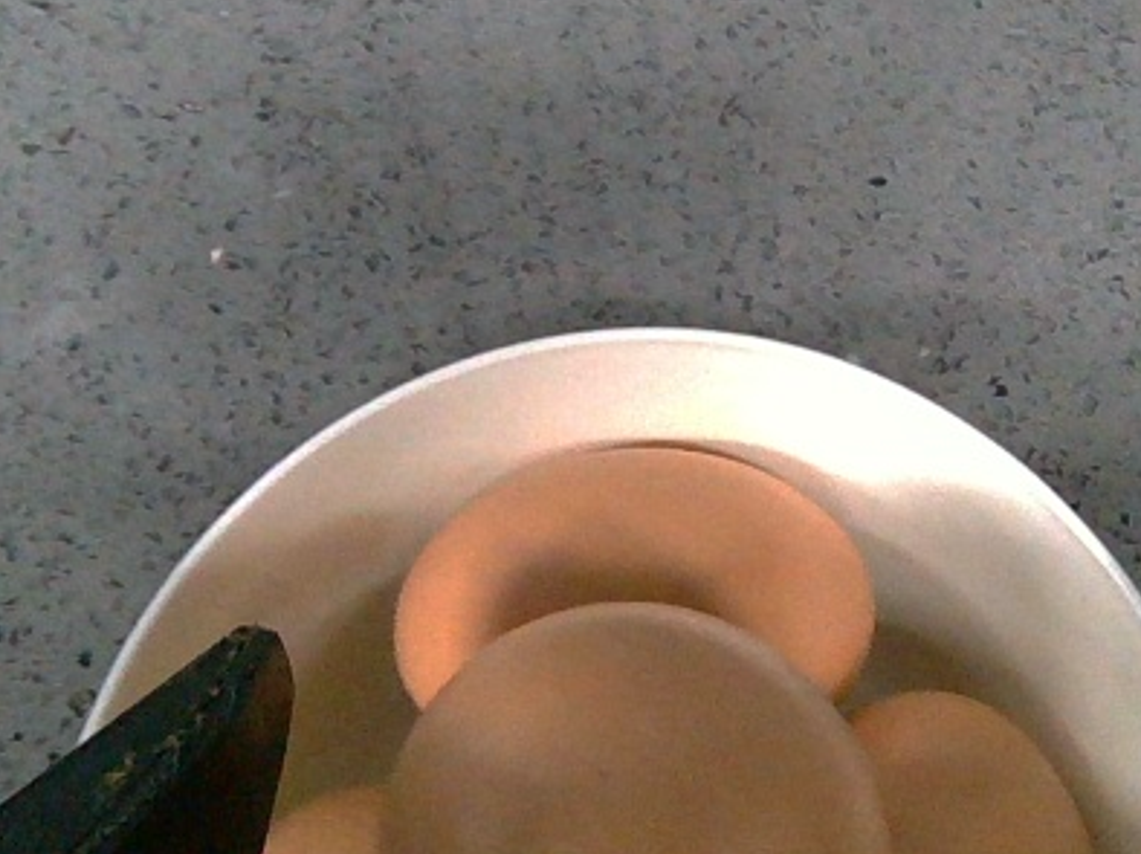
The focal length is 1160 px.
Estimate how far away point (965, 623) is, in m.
0.132
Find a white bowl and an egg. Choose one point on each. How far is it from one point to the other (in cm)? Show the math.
White bowl: at (1009, 609), depth: about 12.8 cm
Egg: at (676, 525), depth: about 12.5 cm
Gap in the image plane: about 3.8 cm
Depth gap = 12.8 - 12.5 = 0.3 cm
Total distance = sqrt(gap in the image plane^2 + depth gap^2) = sqrt(3.8^2 + 0.3^2) = 3.8 cm
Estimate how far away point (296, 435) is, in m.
0.174
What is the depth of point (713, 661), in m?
0.088
